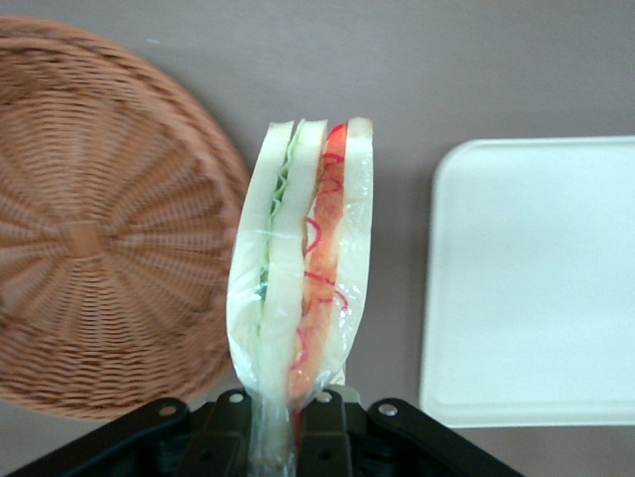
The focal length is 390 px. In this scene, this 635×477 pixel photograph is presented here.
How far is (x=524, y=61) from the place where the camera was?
27.8 cm

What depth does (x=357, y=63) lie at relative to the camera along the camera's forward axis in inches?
10.99

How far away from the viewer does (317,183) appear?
0.474 feet

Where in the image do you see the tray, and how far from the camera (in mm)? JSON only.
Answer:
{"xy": [536, 289], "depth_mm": 332}

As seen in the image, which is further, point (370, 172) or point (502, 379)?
point (502, 379)

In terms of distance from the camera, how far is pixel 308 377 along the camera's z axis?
117 millimetres

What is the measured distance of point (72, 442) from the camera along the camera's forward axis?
94 millimetres

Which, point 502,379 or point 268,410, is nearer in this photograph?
point 268,410

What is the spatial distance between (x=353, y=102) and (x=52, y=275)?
11.08 inches

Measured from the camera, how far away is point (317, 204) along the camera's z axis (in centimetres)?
13.8

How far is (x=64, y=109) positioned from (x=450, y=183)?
292mm

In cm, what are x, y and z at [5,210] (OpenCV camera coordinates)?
(-24.6, -2.6, 29.9)

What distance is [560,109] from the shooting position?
0.287 m

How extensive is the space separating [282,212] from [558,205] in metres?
0.269

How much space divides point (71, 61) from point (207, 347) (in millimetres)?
218

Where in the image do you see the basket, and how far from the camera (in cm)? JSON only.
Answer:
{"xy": [100, 239], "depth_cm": 30.5}

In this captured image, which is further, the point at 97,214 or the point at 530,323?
the point at 530,323

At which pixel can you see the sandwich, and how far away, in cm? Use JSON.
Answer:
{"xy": [303, 268], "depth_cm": 12.6}

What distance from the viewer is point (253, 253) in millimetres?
128

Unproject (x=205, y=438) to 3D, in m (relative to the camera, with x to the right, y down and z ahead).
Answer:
(-0.027, 0.047, 0.092)
